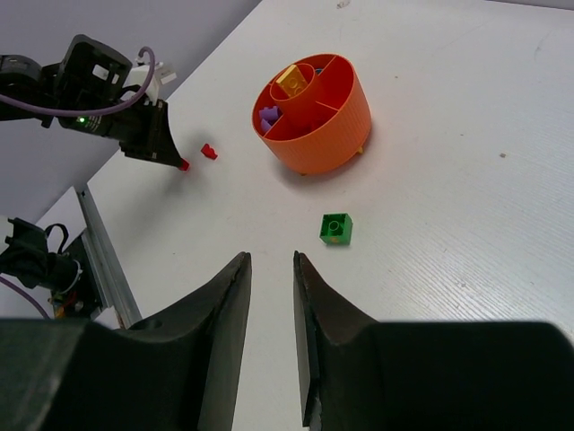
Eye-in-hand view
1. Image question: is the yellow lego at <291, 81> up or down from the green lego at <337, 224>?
up
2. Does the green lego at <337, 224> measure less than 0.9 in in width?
nope
